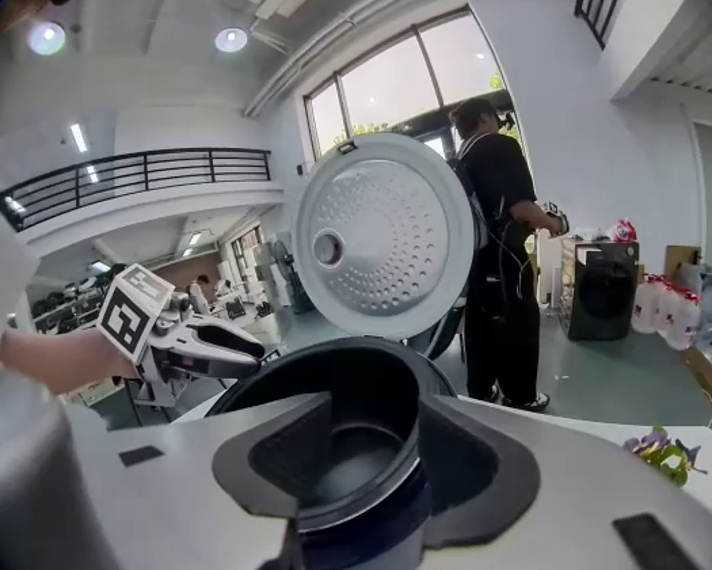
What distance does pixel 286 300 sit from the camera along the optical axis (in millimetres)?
4625

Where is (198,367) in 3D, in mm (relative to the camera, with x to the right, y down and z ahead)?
(-174, 87, 188)

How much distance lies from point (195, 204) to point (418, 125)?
390.1 cm

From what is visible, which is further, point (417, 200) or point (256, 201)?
point (256, 201)

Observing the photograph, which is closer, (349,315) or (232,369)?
(232,369)

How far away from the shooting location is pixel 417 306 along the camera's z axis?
0.769 feet

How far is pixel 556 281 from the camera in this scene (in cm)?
166.3

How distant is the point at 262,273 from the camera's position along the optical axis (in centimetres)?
475.8

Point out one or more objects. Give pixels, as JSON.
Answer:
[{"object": "table", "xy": [593, 498]}]

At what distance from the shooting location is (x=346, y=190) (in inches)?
10.17

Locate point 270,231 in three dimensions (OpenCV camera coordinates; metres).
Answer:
(-2.213, -1.385, 5.098)

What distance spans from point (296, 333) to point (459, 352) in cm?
229.3

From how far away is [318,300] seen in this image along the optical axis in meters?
0.313

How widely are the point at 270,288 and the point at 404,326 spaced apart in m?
5.000

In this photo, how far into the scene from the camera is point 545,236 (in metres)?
1.718

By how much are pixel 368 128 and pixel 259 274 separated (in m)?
3.935

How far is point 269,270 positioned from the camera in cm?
475.7

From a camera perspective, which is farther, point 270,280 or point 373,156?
point 270,280
